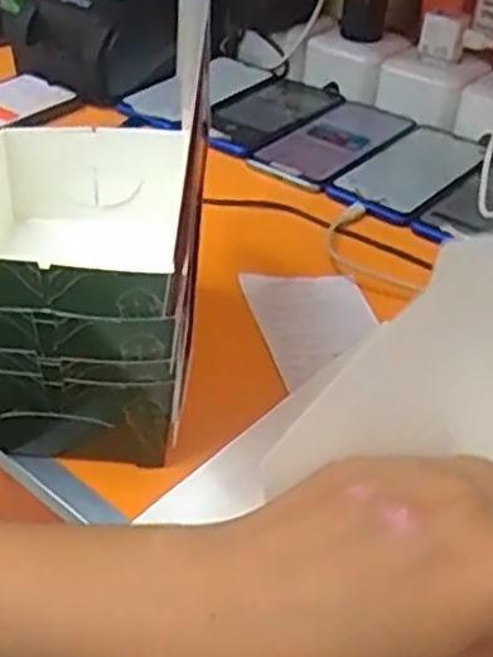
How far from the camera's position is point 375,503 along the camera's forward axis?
0.781 feet

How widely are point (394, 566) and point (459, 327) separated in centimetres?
8.4

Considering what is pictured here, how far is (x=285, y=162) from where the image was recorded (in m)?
0.729

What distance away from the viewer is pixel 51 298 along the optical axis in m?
0.367

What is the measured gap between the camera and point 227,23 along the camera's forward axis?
0.861m

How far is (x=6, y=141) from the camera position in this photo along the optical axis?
0.504 m

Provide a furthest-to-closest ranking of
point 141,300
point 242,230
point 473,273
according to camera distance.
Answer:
point 242,230
point 141,300
point 473,273

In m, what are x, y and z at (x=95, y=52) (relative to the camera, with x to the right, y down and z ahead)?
(-0.137, -0.248, 0.763)

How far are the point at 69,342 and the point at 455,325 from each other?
0.581ft

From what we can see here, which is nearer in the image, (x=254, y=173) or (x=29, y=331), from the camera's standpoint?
(x=29, y=331)

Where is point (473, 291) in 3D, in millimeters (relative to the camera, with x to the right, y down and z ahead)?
(69, -11, 265)

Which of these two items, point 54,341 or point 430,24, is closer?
point 54,341

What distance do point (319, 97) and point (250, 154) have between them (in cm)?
15.6

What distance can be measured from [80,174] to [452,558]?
37.4 centimetres

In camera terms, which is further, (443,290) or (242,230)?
(242,230)

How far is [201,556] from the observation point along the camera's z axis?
0.233 metres

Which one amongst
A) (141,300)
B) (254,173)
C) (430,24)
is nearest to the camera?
(141,300)

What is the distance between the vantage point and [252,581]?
22.5cm

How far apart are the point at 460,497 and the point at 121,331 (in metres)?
0.185

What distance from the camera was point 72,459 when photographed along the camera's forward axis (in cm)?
43.0

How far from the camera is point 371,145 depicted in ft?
2.491

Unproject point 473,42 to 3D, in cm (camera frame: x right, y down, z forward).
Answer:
(19.9, -25.2, 78.3)

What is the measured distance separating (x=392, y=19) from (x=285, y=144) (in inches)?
8.60
